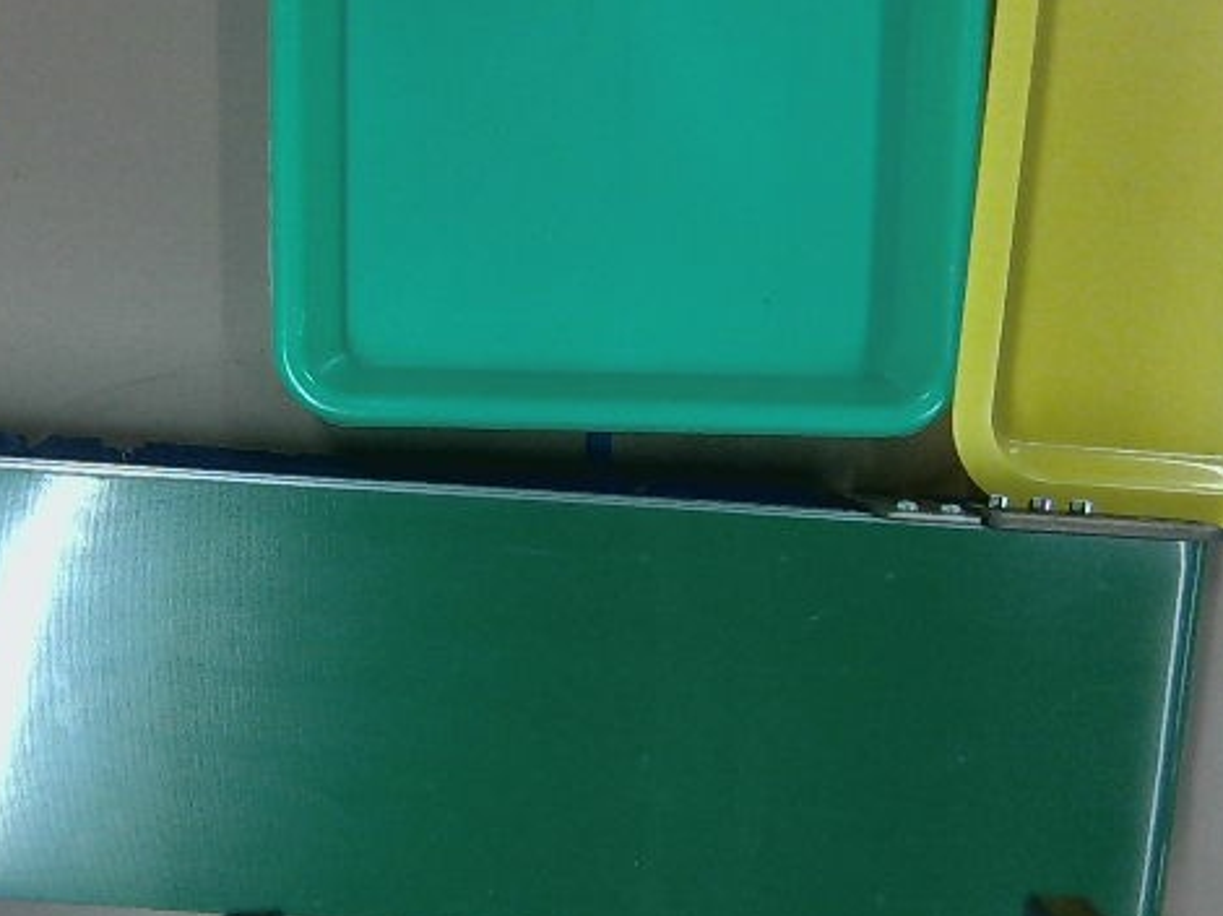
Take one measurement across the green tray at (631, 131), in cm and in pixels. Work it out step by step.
Actual size: about 24.9 cm
Edge pixels: (274, 152), (974, 152)
Apparent size = 974 - 274 = 700 px
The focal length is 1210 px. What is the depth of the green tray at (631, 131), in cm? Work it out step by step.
Distance from the camera = focal length * actual size / apparent size = 1210 * 24.9 / 700 = 43.0 cm
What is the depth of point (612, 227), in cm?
45.6
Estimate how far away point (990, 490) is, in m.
0.440
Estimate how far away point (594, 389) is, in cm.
45.5
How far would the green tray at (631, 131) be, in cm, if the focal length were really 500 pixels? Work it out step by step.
Distance from the camera = focal length * actual size / apparent size = 500 * 24.9 / 700 = 17.8 cm
